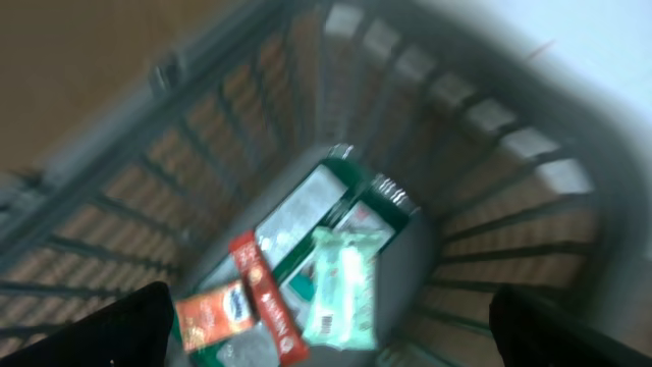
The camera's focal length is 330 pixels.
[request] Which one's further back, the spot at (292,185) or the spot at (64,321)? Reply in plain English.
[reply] In terms of distance to the camera, between the spot at (292,185) and the spot at (64,321) the larger belongs to the spot at (292,185).
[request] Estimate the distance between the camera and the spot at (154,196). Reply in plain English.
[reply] Along the camera's viewing axis, the spot at (154,196) is 0.256 metres out.
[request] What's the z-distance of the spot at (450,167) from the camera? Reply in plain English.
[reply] Relative to the camera, the spot at (450,167) sits at a depth of 0.330 metres.
